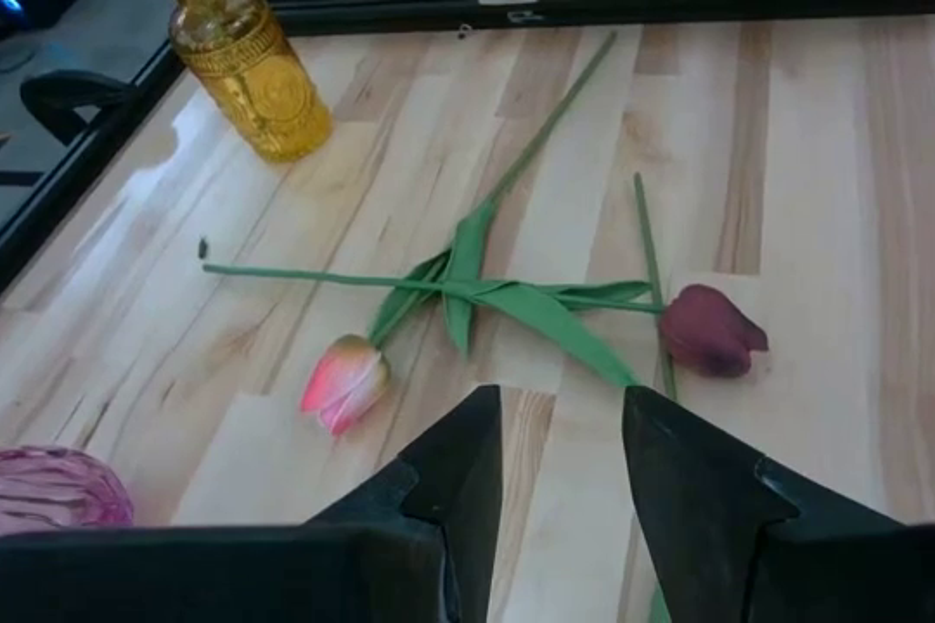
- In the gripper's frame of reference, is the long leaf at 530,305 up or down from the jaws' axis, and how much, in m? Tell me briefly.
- Move 0.035 metres down.
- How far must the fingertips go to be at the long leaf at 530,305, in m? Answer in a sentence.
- The long leaf at 530,305 sits 0.174 metres from the gripper's fingertips.
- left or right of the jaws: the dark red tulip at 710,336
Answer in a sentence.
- To center on the dark red tulip at 710,336, the arm must translate right.
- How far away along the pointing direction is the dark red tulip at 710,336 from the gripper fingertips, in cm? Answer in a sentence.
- The fingertips would come level with the dark red tulip at 710,336 after a forward move of 12.9 centimetres.
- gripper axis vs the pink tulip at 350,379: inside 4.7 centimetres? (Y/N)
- N
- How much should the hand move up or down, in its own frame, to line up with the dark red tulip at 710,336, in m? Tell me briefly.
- Move 0.035 metres down.
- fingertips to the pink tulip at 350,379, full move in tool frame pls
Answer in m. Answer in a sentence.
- Move the gripper 0.087 metres left, 0.063 metres down and 0.142 metres forward.
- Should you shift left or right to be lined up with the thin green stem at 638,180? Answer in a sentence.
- To grasp the thin green stem at 638,180, the jaws have to slide right.
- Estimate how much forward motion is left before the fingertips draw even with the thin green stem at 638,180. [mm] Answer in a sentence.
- The thin green stem at 638,180 lies ahead of the gripper tips, along the gripper axis, by 241 millimetres.
